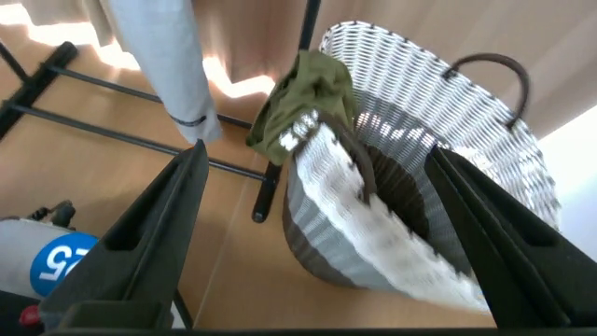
I'd like the distance from the camera to pixel column 235, row 178.
a. 159.2 centimetres
b. 85.7 centimetres
Answer:
b
How much distance separates the camera from pixel column 294, row 281?
a. 77.1 centimetres
b. 247.3 centimetres
c. 138.1 centimetres
d. 442.6 centimetres
Answer:
a
Check the photo: how much farther is pixel column 173, row 142 than pixel column 271, row 122?
a. 42.9 centimetres
b. 13.0 centimetres
c. 23.6 centimetres
Answer:
a
Please report how much more distance separates the camera from pixel column 94, row 59 than from pixel column 33, row 201.
a. 21.8 centimetres
b. 46.2 centimetres
Answer:
a
So how far away from us is pixel column 101, row 50 in this picture?
a. 11.9 centimetres
b. 95.6 centimetres
c. 23.8 centimetres
d. 47.7 centimetres
Answer:
b
Kindly provide the distance between pixel column 33, row 201 and pixel column 173, row 142.
a. 13.8 centimetres
b. 34.9 centimetres
c. 21.9 centimetres
Answer:
b
How long would a straight line from pixel column 271, row 122 to pixel column 235, row 178 be?
a. 23.3 centimetres
b. 11.7 centimetres
c. 46.1 centimetres
Answer:
c
